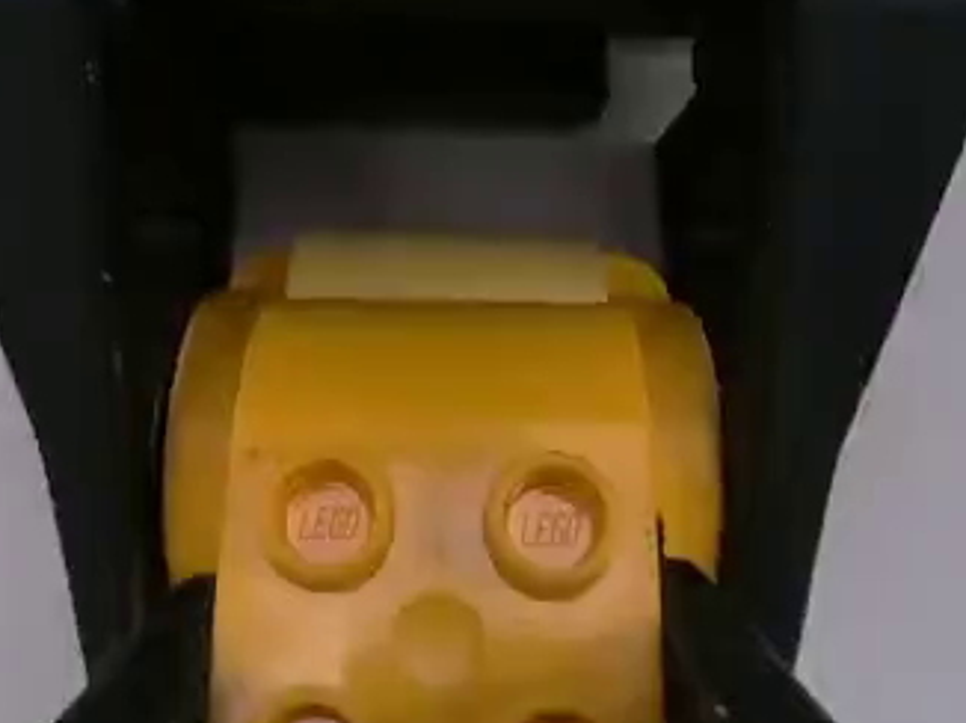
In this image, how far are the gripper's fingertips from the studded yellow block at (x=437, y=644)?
Distance is 1.4 cm.
